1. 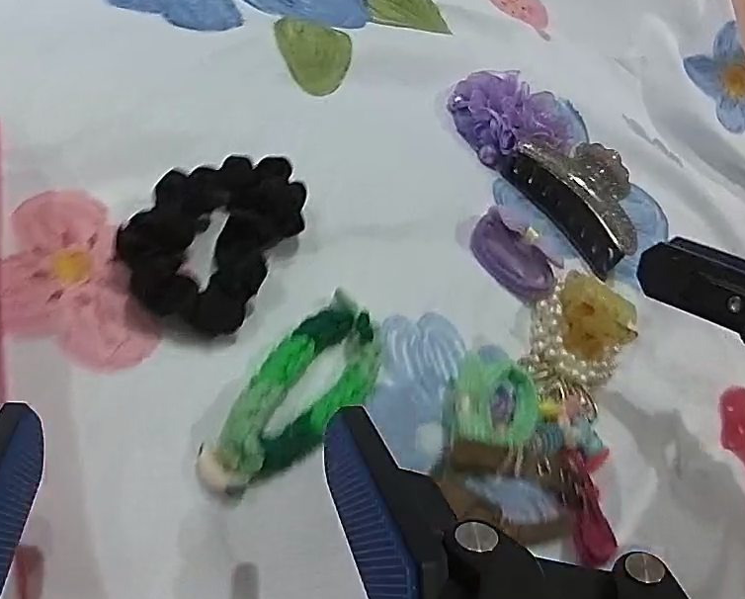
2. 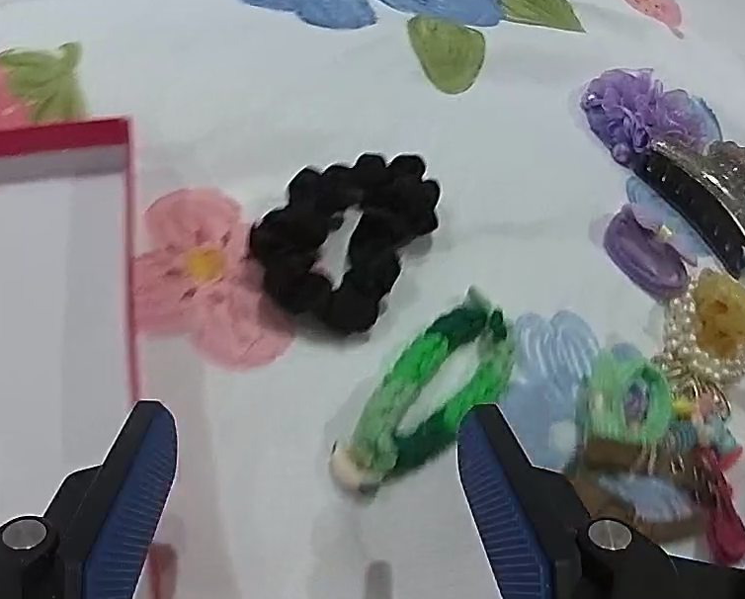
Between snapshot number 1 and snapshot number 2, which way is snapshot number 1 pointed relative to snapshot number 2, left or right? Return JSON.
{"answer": "right"}

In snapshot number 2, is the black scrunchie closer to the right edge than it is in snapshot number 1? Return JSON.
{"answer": "yes"}

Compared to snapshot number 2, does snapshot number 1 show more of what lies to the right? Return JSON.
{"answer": "yes"}

